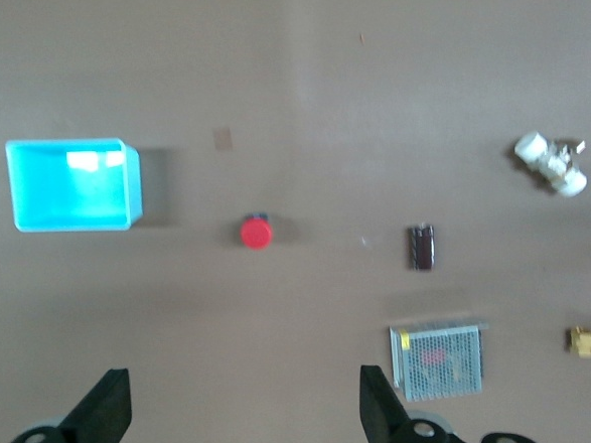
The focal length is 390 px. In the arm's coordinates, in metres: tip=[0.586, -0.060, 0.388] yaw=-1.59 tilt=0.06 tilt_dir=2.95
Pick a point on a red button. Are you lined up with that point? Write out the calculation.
Red button: pixel (256, 234)
Where the gripper would land: (266, 240)
Error right in the picture ≈ -0.012 m
Error up in the picture ≈ 0.008 m
Picture right, in the arm's axes = (cos(yaw), sin(yaw)) = (cos(-1.59), sin(-1.59)) = (-0.019, -1.000)
Picture up, in the arm's axes = (-sin(yaw), cos(yaw)) = (1.000, -0.019)
Move = error right × picture right + error up × picture up = -0.012 × (-0.019, -1.000) + 0.008 × (1.000, -0.019) = (0.008, 0.012) m
Target = tip + move = (0.586, -0.060) + (0.008, 0.012) = (0.594, -0.048) m
Distance to move = √(0.008² + 0.012²) = 0.014 m
Lined up (within 0.02 m)? 0.014 < 0.02, so yes
